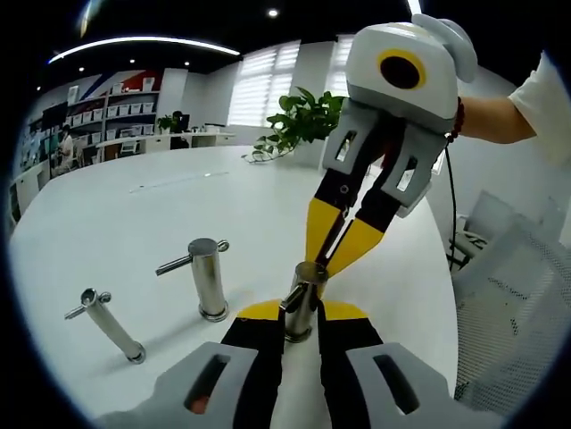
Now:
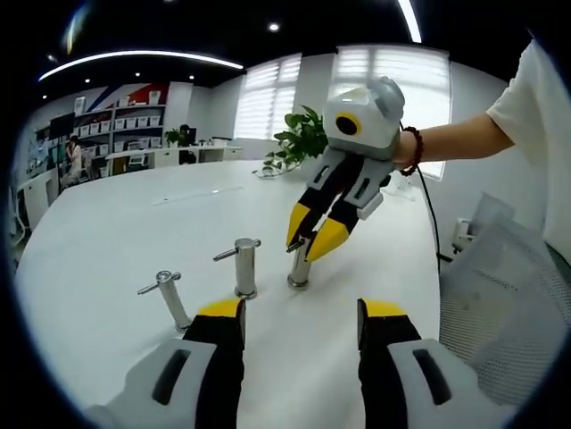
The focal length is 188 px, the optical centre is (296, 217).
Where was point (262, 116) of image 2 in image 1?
[257, 103]
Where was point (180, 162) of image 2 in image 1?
[171, 148]
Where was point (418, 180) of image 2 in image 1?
hidden
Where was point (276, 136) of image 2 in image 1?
[268, 119]
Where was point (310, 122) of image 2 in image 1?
[306, 106]
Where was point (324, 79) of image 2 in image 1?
[322, 67]
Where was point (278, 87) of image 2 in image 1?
[275, 73]
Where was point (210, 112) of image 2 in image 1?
[204, 98]
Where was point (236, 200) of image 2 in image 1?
[219, 186]
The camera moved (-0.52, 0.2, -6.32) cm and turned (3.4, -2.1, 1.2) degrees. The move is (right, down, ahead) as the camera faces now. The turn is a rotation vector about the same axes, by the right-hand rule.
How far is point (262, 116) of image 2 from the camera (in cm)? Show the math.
Same point in image 1: (257, 103)
Lens distortion: too large to triangulate
Depth ≈ 335.9 cm
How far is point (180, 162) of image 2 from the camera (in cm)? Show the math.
Same point in image 1: (171, 148)
Lens distortion: too large to triangulate
Depth ≈ 312.5 cm
